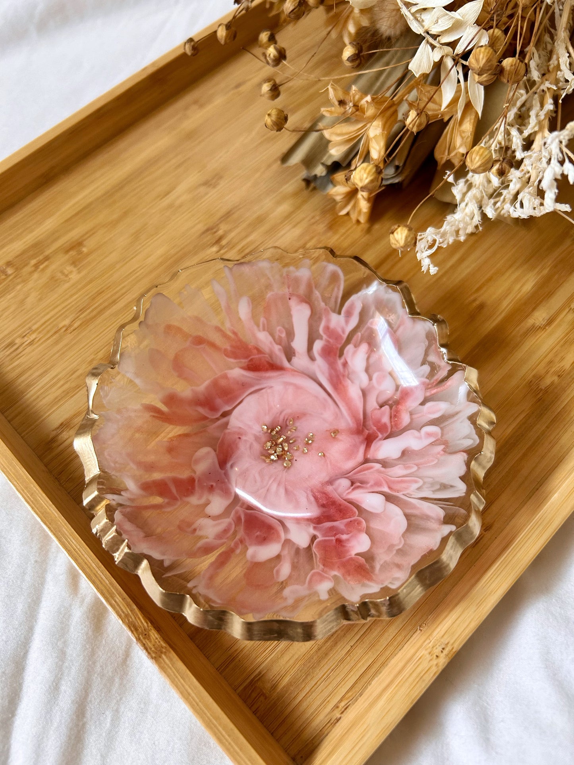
More than 2.6 in wide: is that true of the resin jewelry dish at (283, 444)? Answer yes or no.
Answer:
Yes.
Let me know the depth of the resin jewelry dish at (283, 444). No need to be exact.
Answer:
Depth: 14 in.
